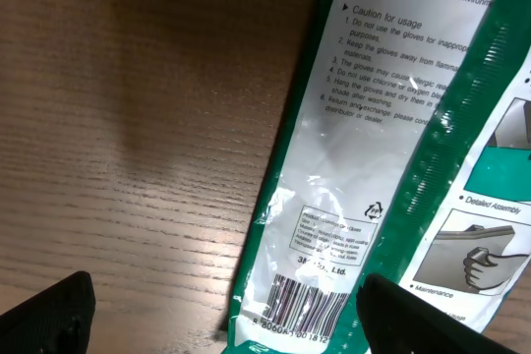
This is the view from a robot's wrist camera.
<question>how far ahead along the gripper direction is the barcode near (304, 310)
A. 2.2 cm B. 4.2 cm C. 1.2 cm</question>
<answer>B.</answer>
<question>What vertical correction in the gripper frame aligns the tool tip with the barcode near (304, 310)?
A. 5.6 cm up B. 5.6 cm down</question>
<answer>B.</answer>
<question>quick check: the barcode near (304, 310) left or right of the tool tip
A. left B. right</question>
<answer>B.</answer>
